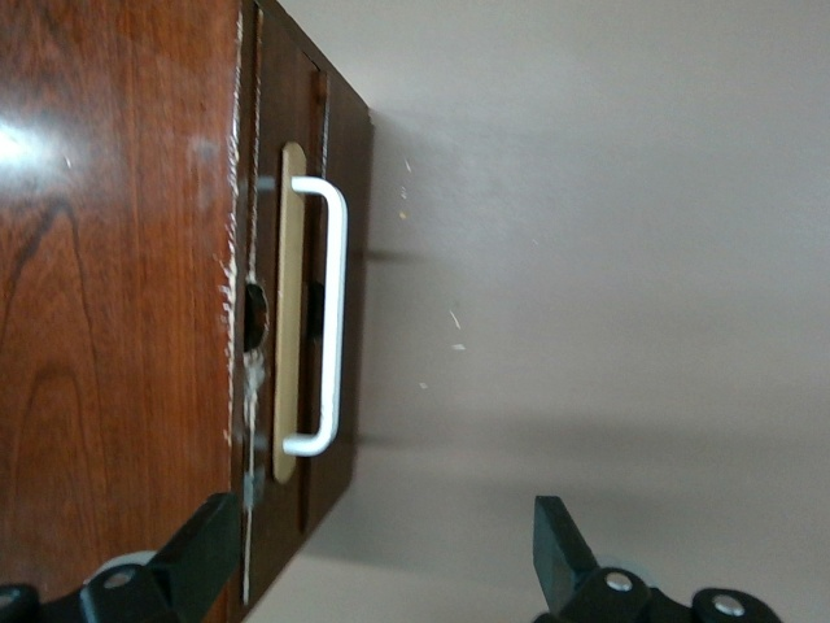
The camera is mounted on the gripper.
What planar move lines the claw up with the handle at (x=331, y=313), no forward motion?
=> 0.041 metres to the left; 0.053 metres up
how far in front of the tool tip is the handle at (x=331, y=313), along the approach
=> 0.133 metres
